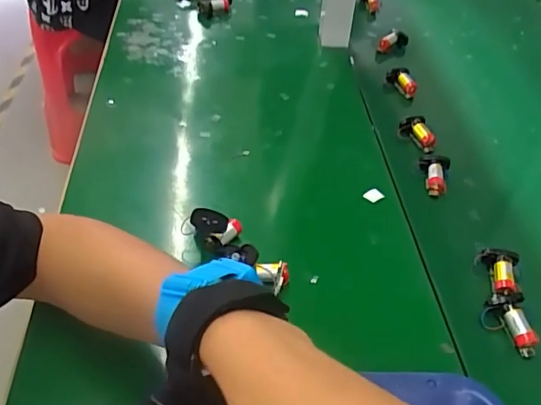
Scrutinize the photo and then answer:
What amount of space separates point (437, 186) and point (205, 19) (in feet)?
1.486

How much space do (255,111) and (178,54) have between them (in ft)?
0.481

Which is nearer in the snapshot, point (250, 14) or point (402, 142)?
point (402, 142)

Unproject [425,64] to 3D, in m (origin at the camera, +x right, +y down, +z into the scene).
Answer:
(0.239, -0.213, 0.776)

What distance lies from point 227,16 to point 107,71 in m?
0.233

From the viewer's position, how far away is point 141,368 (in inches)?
14.58

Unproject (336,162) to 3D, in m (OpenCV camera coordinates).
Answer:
(0.074, -0.045, 0.562)

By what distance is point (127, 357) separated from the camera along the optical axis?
0.373 metres

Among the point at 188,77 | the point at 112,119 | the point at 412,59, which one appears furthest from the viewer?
the point at 412,59

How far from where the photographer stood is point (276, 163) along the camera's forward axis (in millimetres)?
563

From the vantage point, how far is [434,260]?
0.494 meters

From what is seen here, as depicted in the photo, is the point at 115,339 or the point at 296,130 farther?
the point at 296,130

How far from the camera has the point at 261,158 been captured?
0.564m

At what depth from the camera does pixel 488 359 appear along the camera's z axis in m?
0.422

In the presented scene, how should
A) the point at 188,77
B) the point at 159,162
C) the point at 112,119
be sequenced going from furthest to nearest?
the point at 188,77 → the point at 112,119 → the point at 159,162

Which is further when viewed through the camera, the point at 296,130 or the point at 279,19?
the point at 279,19

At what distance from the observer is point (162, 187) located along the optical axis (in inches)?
20.09

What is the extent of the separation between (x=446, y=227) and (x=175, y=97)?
348 mm

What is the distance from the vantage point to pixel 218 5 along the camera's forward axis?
778 mm

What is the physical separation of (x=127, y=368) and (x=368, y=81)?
1.628 ft

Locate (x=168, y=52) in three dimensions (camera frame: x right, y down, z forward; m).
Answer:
(-0.141, -0.208, 0.695)

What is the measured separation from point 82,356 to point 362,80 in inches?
20.03

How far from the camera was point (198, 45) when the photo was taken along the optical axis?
69.1cm
